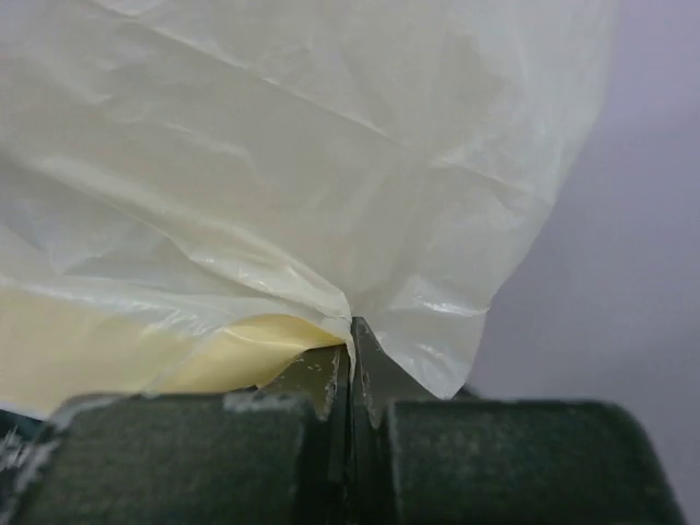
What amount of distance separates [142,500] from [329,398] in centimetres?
4.9

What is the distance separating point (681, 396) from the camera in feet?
2.06

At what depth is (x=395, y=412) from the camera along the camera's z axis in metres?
0.03

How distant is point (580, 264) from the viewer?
2.154 ft

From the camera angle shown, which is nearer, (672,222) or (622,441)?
(622,441)

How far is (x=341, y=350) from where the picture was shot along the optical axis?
10.6 cm

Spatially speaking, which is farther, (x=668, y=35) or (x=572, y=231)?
(x=572, y=231)

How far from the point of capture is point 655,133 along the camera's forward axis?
537 mm

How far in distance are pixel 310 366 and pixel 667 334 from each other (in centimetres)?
69.4

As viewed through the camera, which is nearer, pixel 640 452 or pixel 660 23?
pixel 640 452

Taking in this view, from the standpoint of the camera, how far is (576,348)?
0.71 metres

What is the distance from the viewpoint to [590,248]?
25.14 inches

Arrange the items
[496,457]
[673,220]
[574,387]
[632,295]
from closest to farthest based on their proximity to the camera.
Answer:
[496,457] < [673,220] < [632,295] < [574,387]

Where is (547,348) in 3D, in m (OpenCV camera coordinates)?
(0.338, 0.142, 0.747)

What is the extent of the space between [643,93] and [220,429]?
665 millimetres

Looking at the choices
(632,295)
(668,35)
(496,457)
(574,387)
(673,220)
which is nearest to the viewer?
(496,457)

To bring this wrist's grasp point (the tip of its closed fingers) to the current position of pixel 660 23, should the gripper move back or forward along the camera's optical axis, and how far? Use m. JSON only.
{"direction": "forward", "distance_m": 0.353}

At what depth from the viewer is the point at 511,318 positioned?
0.78 meters

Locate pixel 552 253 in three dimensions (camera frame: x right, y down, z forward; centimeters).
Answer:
(31.7, -2.2, 68.0)

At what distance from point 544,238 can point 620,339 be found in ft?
0.63

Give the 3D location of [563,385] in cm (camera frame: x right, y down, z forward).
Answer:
(37.0, 20.9, 75.2)

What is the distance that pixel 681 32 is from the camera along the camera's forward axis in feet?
1.61

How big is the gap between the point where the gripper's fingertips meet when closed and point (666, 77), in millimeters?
582

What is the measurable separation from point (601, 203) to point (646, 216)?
5.9 centimetres

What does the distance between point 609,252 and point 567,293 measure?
0.10 m

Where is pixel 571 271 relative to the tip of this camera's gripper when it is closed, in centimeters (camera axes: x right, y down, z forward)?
(34.3, -1.2, 52.1)

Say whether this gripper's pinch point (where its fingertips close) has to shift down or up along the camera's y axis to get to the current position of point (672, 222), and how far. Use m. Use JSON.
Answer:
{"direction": "up", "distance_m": 0.078}
